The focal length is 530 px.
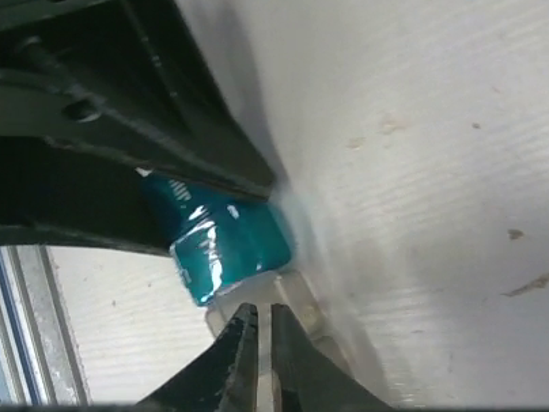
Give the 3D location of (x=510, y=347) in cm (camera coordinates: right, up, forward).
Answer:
(7.5, -4.5, 16.4)

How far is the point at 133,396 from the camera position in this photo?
263mm

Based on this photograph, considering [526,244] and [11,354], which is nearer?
[526,244]

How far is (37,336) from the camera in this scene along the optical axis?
31.1cm

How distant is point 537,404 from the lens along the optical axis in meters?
0.16

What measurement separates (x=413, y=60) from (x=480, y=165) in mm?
40

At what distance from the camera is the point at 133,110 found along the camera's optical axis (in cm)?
15.5

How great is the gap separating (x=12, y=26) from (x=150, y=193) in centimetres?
9.3

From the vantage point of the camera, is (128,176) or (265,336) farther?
(128,176)

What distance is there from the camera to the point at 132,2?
0.17m

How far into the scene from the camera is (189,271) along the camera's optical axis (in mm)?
200

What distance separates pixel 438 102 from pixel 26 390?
295mm

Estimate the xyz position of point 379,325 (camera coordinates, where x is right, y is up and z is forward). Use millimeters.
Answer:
(38, -43, 188)

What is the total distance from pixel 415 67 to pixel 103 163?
120 millimetres

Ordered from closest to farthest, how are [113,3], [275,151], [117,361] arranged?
1. [113,3]
2. [275,151]
3. [117,361]

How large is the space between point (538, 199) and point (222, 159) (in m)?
0.10

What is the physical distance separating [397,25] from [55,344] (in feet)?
0.82

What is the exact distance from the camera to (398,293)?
7.21 inches

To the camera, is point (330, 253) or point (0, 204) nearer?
point (0, 204)

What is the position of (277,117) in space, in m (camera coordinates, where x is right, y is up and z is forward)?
(0.001, 0.033, 0.203)

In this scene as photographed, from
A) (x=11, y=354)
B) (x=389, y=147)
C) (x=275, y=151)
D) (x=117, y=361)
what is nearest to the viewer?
(x=389, y=147)

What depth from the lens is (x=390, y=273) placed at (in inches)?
7.25

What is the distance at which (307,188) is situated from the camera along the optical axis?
0.653 feet
